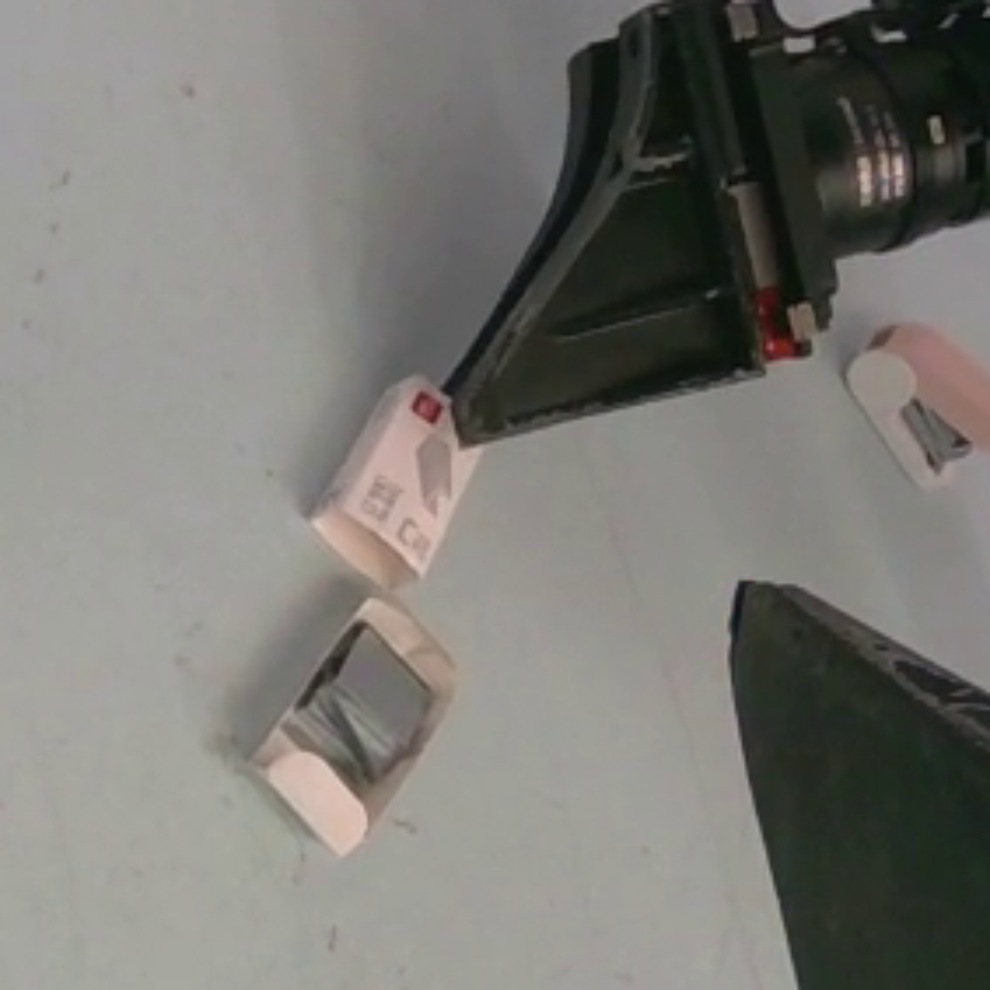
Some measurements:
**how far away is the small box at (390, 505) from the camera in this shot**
around 40.7 centimetres

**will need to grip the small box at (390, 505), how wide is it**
around 3.4 centimetres

